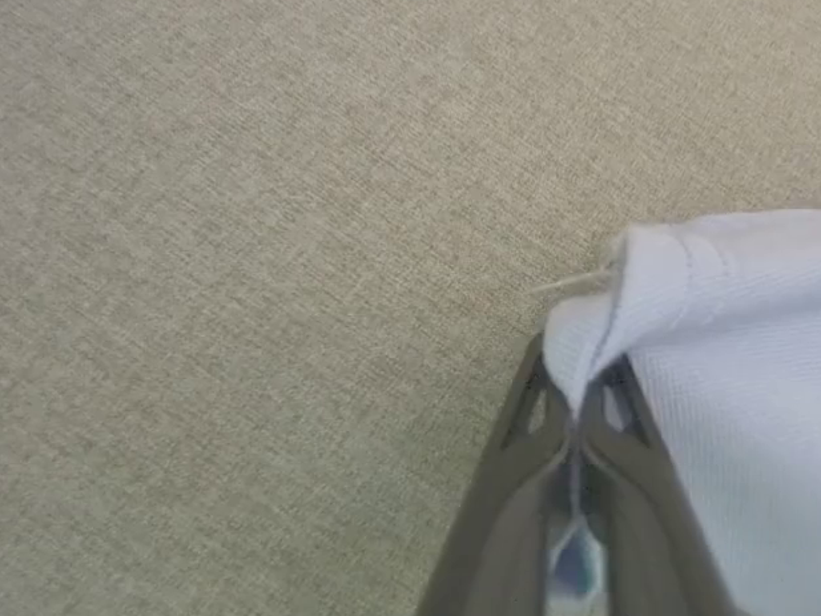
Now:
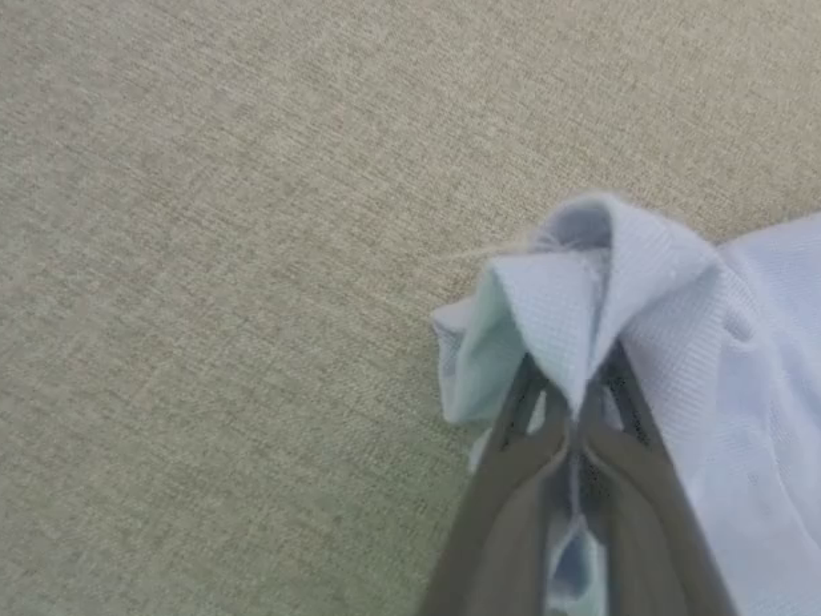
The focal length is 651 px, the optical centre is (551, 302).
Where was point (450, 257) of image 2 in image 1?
[589, 216]
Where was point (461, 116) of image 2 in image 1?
[596, 103]
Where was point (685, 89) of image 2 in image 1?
[775, 100]
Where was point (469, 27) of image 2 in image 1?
[600, 30]
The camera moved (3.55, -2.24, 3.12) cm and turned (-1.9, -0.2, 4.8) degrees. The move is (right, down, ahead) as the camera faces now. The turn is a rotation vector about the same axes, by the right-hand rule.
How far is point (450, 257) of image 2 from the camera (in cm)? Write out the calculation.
Same point in image 1: (589, 216)
Lens distortion: small
Without the rotation = (589, 216) rotated by (1.9, 0.2, -4.8) degrees = (583, 191)
Parallax in x = 583 - 450 = 133 px
Pixels from centre = 583 - 551 = 32 px
Depth = (focal length * move right - pixels from centre * move ahead) / parallax = (651 * 3.55 - 32 * 3.12) / 133 = (2311.05 - 99.84) / 133 = 2211.21 / 133 = 16.6 cm
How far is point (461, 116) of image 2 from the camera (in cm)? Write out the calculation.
Same point in image 1: (596, 103)
Lens distortion: small
Without the rotation = (596, 103) rotated by (1.9, 0.2, -4.8) degrees = (581, 76)
Parallax in x = 581 - 461 = 120 px
Pixels from centre = 581 - 551 = 30 px
Depth = (focal length * move right - pixels from centre * move ahead) / parallax = (651 * 3.55 - 30 * 3.12) / 120 = (2311.05 - 93.6) / 120 = 2217.45 / 120 = 18.5 cm
